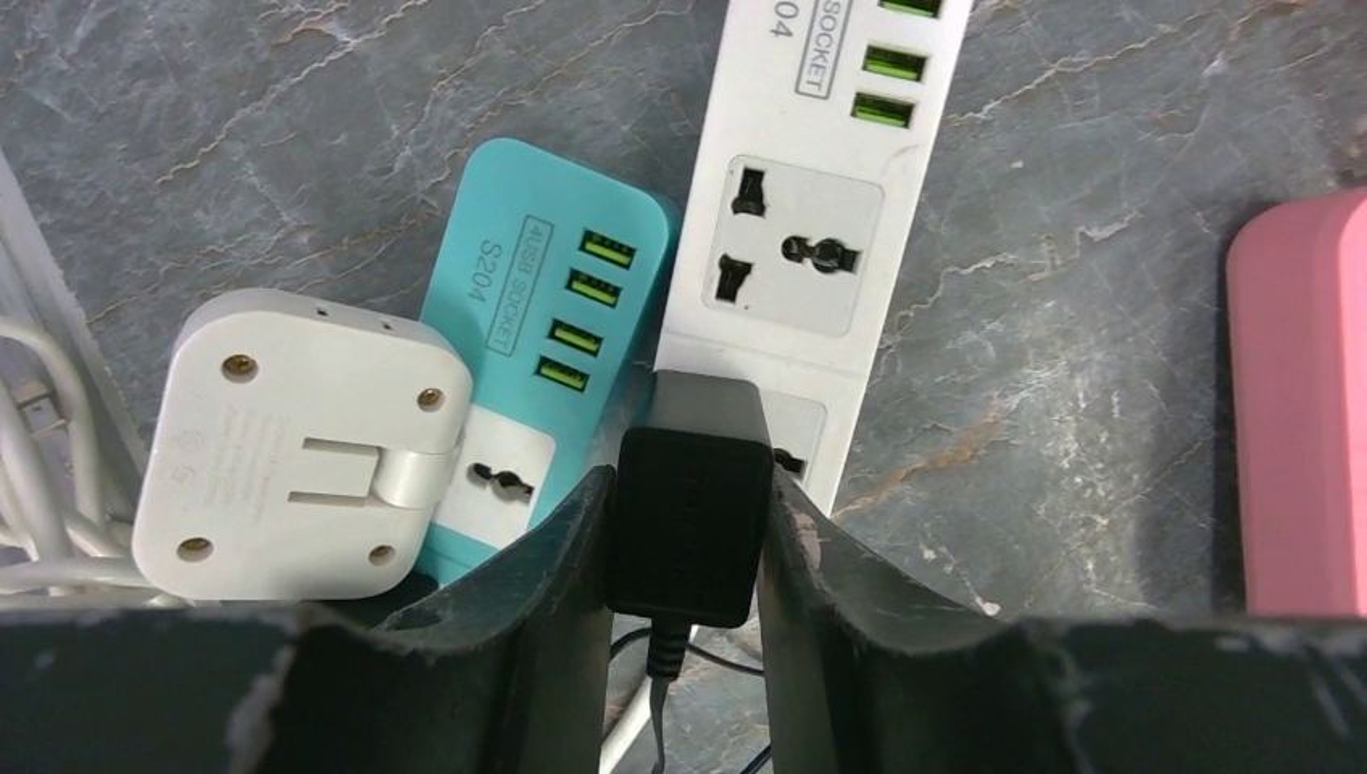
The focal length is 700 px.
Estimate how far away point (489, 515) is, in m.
0.173
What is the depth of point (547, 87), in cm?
17.8
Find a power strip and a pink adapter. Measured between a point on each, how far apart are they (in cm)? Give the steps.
Power strip: at (832, 76), depth ≈ 14.3 cm
Pink adapter: at (1298, 253), depth ≈ 14.9 cm
Offset across the image ≈ 10.8 cm
Depth offset = 14.9 - 14.3 = 0.6 cm
Straight-line distance = √(offset across the image² + depth offset²) = √(10.8² + 0.6²) = 10.8 cm
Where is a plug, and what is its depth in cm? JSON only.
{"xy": [315, 403], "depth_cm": 13.9}
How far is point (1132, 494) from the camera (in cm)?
18.9
